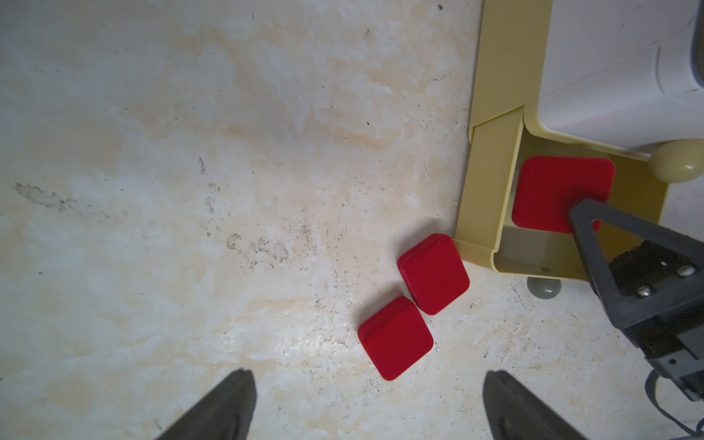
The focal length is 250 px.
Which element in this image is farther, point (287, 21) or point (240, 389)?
point (287, 21)

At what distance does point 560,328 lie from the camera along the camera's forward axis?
0.299 metres

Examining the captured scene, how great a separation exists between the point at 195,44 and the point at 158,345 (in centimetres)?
20.7

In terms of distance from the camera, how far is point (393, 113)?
22.7 cm

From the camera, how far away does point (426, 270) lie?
8.85 inches

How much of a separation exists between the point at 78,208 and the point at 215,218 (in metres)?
0.081

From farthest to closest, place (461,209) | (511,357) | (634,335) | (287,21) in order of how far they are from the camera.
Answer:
1. (511,357)
2. (461,209)
3. (287,21)
4. (634,335)

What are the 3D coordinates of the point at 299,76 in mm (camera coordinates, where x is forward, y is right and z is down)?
(206, -40, -104)

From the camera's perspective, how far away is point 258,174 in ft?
0.667

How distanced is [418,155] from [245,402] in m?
0.213

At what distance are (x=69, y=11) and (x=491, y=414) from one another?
29.9 cm

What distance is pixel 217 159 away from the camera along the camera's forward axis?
196 mm

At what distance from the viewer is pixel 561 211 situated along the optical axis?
19.1 centimetres

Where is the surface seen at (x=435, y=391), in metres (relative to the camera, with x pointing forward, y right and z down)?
(0.261, 0.090, 0.173)

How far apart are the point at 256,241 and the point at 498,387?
18.2 centimetres

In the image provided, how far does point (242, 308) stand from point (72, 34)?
19.8 centimetres

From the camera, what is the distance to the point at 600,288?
160 mm

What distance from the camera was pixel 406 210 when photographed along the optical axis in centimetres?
23.8

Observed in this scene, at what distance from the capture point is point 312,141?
0.212 metres

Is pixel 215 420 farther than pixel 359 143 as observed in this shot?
No

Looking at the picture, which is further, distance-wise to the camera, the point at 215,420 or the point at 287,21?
the point at 287,21

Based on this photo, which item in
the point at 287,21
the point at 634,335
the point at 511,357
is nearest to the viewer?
the point at 634,335

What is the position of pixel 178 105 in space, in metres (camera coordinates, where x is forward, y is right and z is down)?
(0.187, -0.122, -0.075)
